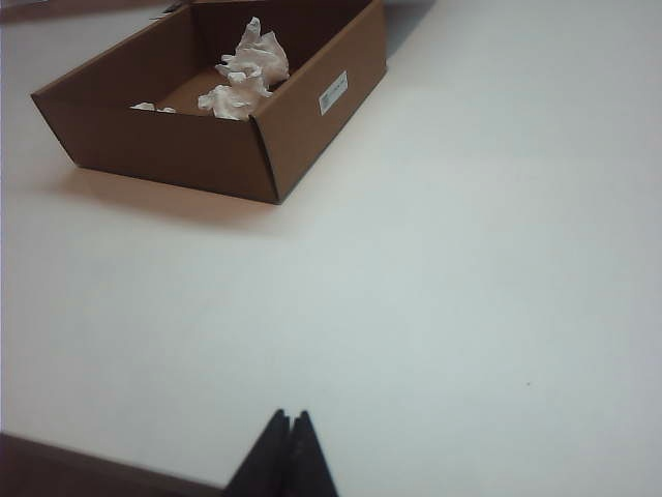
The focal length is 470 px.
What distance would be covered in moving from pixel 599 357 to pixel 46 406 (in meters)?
0.250

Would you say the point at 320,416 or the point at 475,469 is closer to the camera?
the point at 475,469

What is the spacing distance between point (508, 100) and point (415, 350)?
0.221 meters

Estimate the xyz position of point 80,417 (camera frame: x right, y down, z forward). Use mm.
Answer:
(-118, 78, 217)

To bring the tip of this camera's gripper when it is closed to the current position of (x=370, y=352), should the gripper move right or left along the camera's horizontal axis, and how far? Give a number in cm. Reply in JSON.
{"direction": "right", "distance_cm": 2.4}

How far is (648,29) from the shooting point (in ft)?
1.257

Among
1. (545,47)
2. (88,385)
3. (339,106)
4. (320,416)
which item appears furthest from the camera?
(545,47)

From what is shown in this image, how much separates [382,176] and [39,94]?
0.259 m

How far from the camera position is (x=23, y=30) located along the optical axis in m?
0.738

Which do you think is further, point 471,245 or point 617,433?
point 471,245

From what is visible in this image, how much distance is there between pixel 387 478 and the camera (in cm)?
17.5

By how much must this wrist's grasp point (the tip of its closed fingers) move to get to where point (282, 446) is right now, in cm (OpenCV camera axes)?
(-0.2, 0.1, -0.5)

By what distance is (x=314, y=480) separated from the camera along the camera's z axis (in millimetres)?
78

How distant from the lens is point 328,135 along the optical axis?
0.338 metres

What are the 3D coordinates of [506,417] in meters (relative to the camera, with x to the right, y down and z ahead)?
(0.066, 0.066, 0.183)

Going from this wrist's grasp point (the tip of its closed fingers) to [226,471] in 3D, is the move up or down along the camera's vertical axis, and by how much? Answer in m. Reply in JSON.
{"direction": "down", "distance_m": 0.052}

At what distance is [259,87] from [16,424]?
265 millimetres

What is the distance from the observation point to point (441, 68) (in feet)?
1.304

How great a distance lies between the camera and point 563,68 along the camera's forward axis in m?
0.361

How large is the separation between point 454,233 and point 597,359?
0.308 ft

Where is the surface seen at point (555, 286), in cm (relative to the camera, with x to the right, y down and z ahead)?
(10.3, 1.8, 22.2)

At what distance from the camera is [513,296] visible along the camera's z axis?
22.2cm

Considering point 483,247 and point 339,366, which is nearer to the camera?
point 339,366

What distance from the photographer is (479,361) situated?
20.2 cm

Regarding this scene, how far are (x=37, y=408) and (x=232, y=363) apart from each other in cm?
9.5

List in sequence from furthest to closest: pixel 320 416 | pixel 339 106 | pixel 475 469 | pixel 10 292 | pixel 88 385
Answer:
pixel 339 106 > pixel 10 292 > pixel 88 385 > pixel 320 416 > pixel 475 469

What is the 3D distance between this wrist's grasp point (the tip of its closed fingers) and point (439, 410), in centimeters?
11.0
